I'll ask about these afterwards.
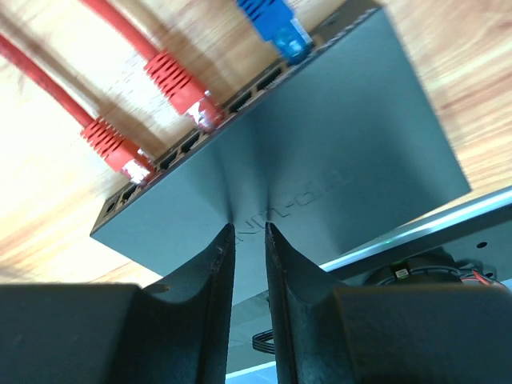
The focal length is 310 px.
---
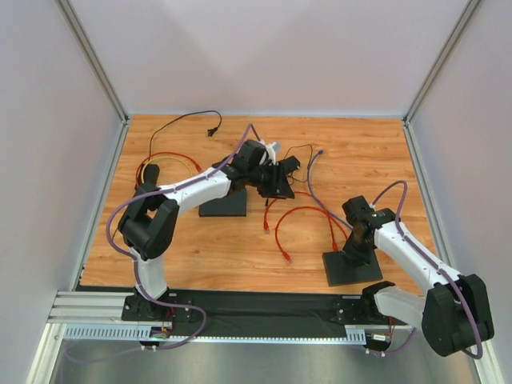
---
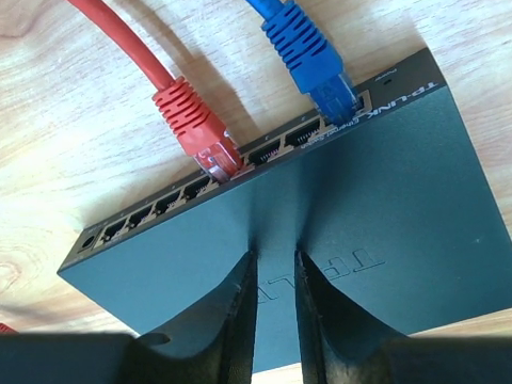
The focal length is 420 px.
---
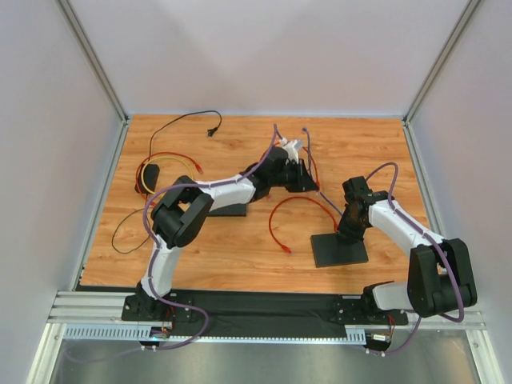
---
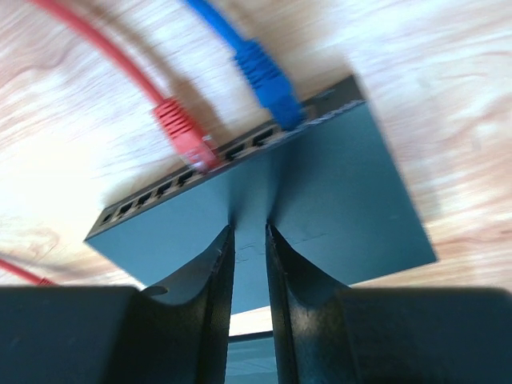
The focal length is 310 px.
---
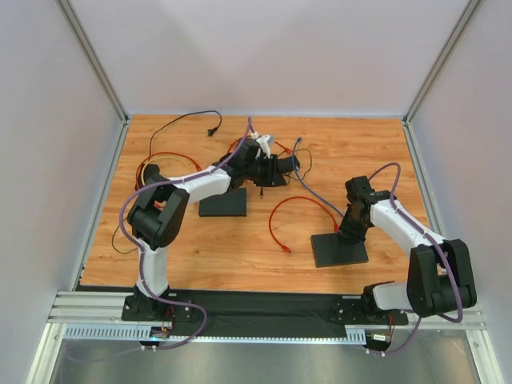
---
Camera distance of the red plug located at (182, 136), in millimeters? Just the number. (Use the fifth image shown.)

126

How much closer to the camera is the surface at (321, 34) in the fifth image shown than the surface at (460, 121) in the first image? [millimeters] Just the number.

34

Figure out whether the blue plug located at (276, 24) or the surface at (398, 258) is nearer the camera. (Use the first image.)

blue plug located at (276, 24)

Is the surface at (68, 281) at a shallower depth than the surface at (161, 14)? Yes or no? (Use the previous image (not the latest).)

no

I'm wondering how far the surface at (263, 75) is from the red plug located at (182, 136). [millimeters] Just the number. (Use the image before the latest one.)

41

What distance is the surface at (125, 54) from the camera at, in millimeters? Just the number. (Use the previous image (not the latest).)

114

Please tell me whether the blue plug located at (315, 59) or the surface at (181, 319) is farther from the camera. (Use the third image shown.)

blue plug located at (315, 59)

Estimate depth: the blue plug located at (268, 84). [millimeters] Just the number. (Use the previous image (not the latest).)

109

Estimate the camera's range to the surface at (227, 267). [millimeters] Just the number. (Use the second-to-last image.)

98

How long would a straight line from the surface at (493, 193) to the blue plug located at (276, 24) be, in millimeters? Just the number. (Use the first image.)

162

